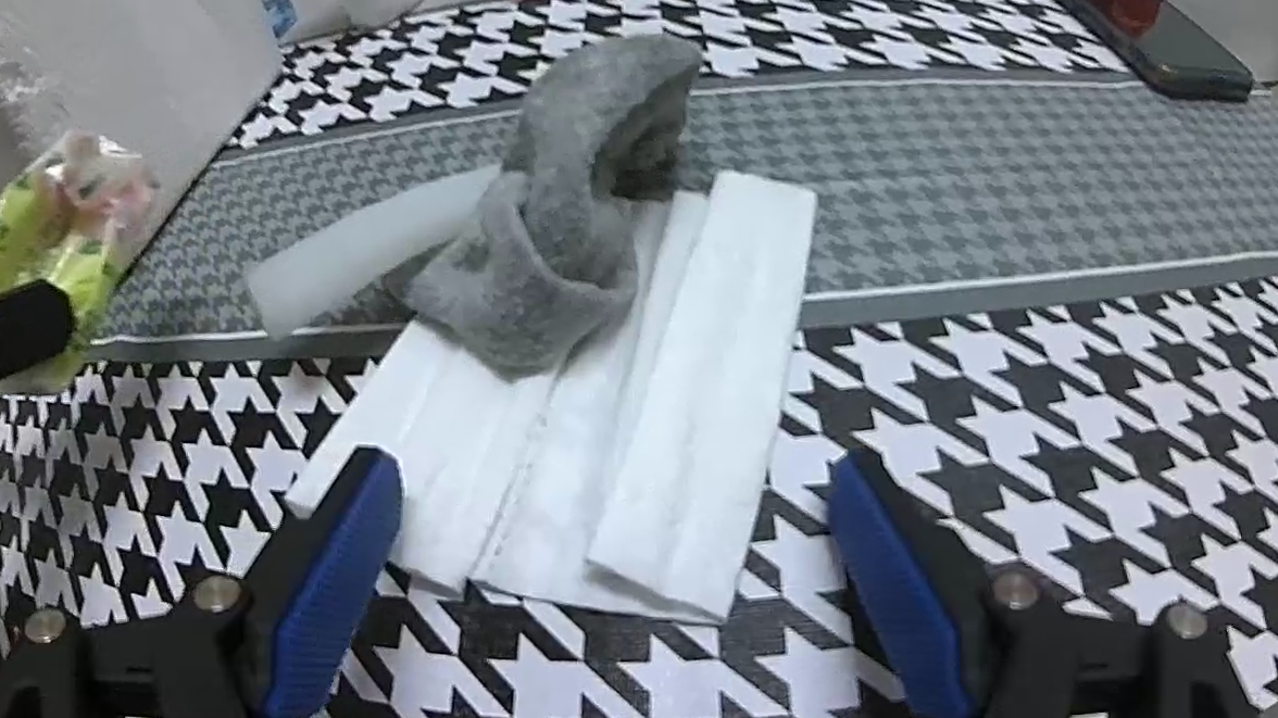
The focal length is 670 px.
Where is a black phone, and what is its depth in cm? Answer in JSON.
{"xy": [1145, 32], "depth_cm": 22.4}
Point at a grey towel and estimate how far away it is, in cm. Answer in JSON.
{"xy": [542, 267], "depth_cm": 13.4}
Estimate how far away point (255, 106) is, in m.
0.300
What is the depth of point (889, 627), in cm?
8.1
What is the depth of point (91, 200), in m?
0.137
